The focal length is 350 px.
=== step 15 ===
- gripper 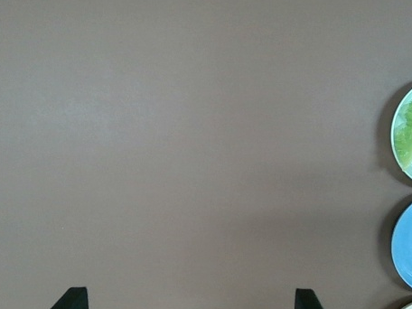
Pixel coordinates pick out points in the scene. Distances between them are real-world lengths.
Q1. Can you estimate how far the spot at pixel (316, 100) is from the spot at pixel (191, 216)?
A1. 30 centimetres

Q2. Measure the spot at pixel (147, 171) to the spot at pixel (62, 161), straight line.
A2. 15 centimetres

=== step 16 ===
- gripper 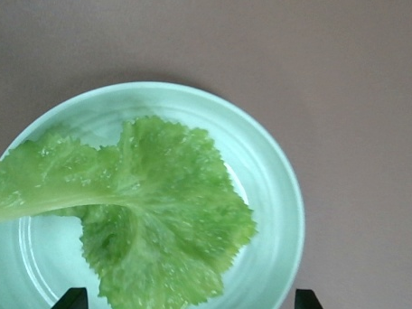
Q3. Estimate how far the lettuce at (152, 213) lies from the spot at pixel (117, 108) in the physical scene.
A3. 7 centimetres

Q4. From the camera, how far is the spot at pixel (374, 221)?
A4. 27 centimetres

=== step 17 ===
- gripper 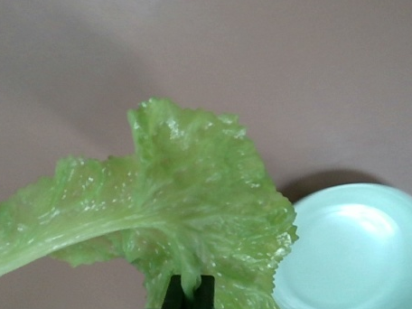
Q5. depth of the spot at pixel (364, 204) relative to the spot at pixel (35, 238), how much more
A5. 21 centimetres

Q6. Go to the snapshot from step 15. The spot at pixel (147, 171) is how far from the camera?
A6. 62 centimetres

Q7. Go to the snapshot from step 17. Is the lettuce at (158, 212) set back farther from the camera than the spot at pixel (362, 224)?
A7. no

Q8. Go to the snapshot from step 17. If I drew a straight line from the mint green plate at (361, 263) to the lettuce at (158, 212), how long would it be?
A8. 32 centimetres

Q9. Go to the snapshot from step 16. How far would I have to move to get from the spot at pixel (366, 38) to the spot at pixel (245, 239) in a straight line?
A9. 16 centimetres

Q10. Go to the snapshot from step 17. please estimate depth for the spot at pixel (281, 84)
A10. 35 centimetres

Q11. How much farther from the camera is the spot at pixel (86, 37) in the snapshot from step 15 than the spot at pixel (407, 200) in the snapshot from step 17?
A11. 26 centimetres

